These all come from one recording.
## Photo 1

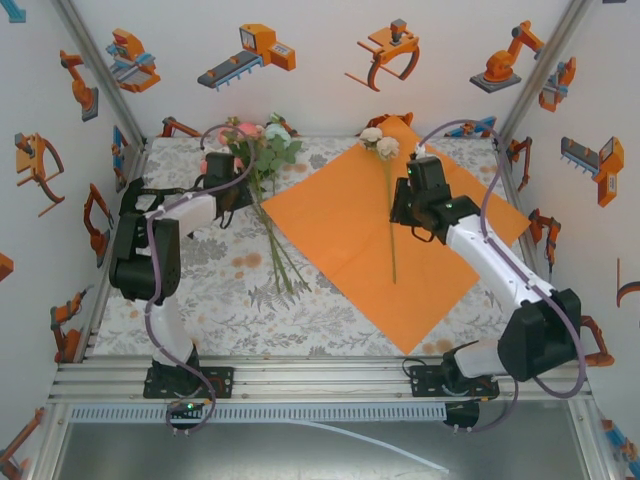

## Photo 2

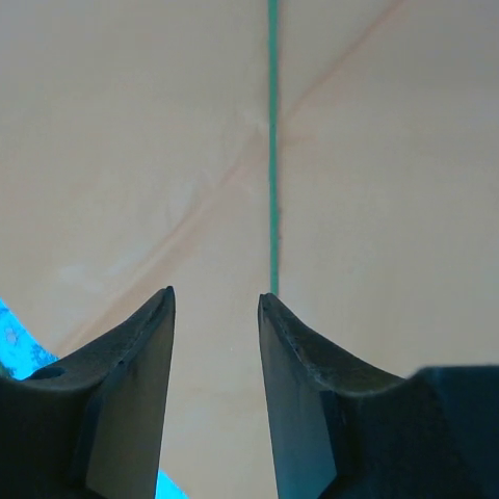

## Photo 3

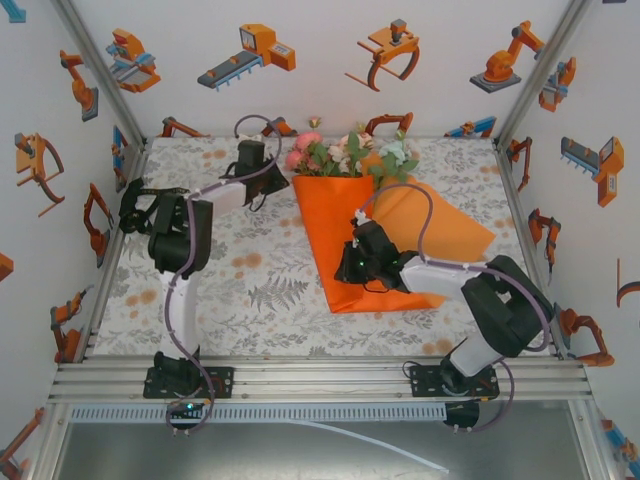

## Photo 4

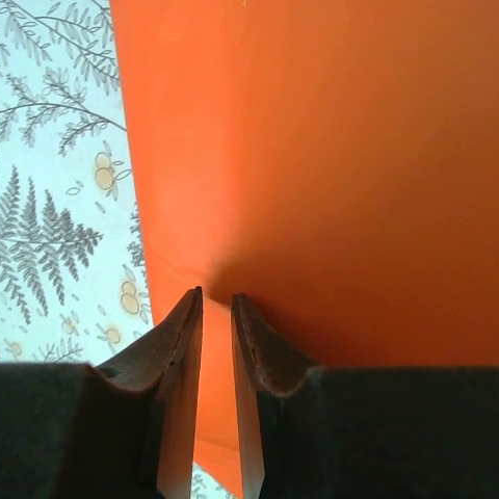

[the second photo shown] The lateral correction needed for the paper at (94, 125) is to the left.
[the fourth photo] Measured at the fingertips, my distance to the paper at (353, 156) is 68 mm.
